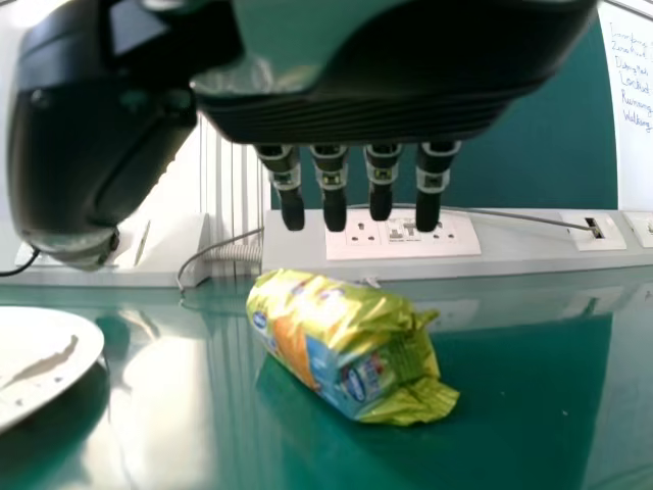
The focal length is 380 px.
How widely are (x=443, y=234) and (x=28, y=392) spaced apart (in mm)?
489

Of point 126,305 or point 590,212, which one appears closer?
point 126,305

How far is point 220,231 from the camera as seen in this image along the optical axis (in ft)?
1.87

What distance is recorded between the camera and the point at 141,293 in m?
0.43

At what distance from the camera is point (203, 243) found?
20.37 inches

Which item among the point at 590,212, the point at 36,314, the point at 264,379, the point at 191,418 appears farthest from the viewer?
the point at 590,212

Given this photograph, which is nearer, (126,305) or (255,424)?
(255,424)

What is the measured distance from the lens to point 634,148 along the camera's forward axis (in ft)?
2.01

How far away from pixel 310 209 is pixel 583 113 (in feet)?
1.69

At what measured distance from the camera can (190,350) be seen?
0.24 m

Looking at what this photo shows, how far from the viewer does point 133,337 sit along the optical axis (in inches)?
10.36

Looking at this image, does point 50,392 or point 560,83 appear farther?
point 560,83

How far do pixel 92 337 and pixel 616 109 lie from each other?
84.3 cm

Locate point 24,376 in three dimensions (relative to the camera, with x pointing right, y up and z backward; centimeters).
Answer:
(-16.7, -6.8, -14.8)

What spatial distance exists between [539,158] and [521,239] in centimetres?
16.7

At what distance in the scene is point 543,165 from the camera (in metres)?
0.59

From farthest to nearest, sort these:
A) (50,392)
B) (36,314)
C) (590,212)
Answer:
(590,212) > (36,314) > (50,392)

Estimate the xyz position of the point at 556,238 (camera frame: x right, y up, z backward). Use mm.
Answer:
(314, 11, -531)

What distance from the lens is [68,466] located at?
106 millimetres

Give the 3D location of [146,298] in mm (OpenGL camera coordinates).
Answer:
(-230, -60, -402)

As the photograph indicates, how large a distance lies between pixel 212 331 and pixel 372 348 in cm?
19.4

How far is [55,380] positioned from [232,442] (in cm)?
9.2

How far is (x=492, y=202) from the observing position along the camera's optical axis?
58.7cm
